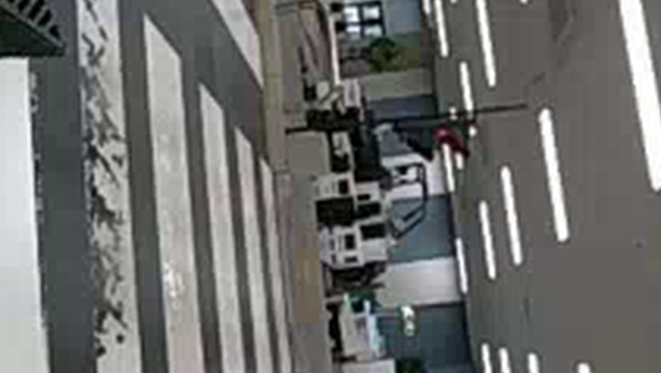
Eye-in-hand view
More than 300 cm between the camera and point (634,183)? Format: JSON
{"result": true}
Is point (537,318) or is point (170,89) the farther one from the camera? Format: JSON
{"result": "point (537,318)"}
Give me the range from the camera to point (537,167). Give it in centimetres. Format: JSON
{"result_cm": 719}
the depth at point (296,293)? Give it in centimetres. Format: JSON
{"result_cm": 695}
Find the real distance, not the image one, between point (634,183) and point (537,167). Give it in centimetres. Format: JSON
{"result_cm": 268}
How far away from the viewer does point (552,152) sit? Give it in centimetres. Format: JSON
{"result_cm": 642}
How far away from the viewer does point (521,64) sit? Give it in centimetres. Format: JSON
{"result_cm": 733}
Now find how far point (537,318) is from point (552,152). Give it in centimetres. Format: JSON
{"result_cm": 239}
